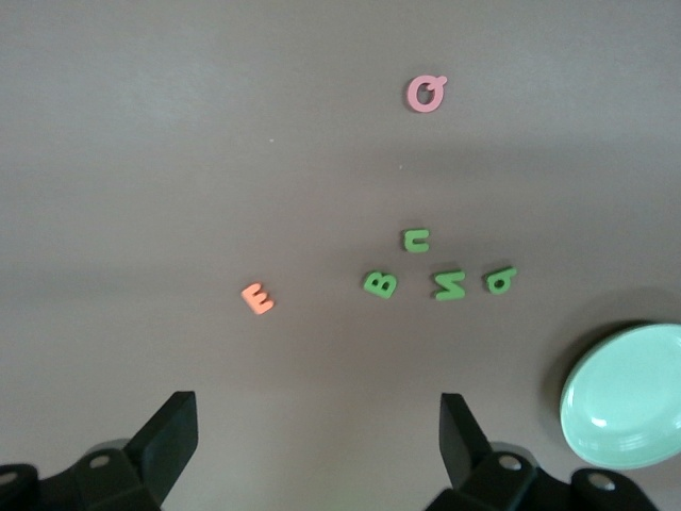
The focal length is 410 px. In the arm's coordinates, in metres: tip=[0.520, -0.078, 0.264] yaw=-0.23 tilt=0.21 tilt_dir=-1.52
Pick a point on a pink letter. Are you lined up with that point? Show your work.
Pink letter: at (433, 84)
Going straight down, the gripper lands at: (317, 245)
Offset right in the picture: about 0.111 m
Offset up in the picture: about 0.151 m
Picture right, in the arm's axes = (cos(yaw), sin(yaw)) = (cos(-0.23), sin(-0.23)) = (0.974, -0.228)
Picture up, in the arm's axes = (-sin(yaw), cos(yaw)) = (0.228, 0.974)
Move = offset right * picture right + offset up * picture up = 0.111 * (0.974, -0.228) + 0.151 * (0.228, 0.974) = (0.143, 0.122) m
Goal = tip + move = (0.520, -0.078) + (0.143, 0.122) = (0.663, 0.044) m
Distance to move = sqrt(0.143^2 + 0.122^2) = 0.188 m
Lined up (within 0.02 m)? 0.188 >= 0.02, so no
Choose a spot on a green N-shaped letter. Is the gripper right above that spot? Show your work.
Green N-shaped letter: at (452, 292)
Going straight down, the gripper lands at: (317, 245)
Offset right in the picture: about 0.143 m
Offset up in the picture: about -0.056 m
Picture right, in the arm's axes = (cos(yaw), sin(yaw)) = (cos(-0.23), sin(-0.23)) = (0.974, -0.228)
Picture up, in the arm's axes = (-sin(yaw), cos(yaw)) = (0.228, 0.974)
Move = offset right * picture right + offset up * picture up = 0.143 * (0.974, -0.228) + (-0.056) * (0.228, 0.974) = (0.127, -0.087) m
Goal = tip + move = (0.520, -0.078) + (0.127, -0.087) = (0.647, -0.165) m
Distance to move = sqrt(0.127^2 + (-0.087)^2) = 0.154 m
Lined up (within 0.02 m)? 0.154 >= 0.02, so no
